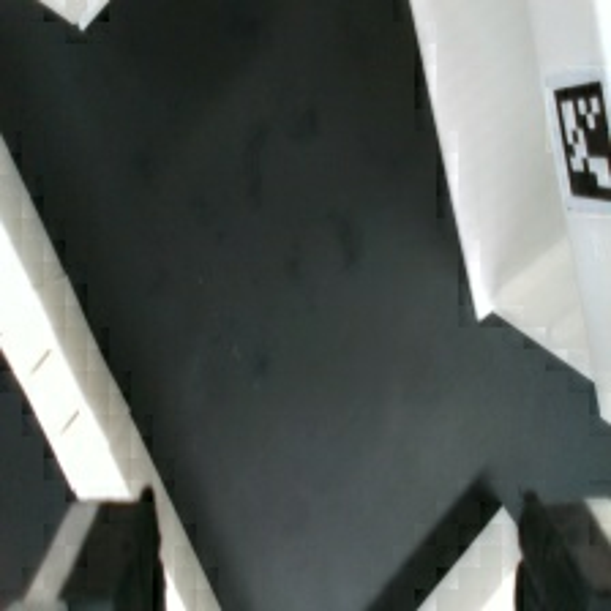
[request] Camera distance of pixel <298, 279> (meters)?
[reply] 0.231
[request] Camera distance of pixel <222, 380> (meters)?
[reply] 0.233
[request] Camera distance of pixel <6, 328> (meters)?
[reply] 0.191
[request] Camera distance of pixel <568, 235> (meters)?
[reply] 0.143
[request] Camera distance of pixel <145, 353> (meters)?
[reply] 0.228
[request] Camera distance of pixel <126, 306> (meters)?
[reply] 0.225
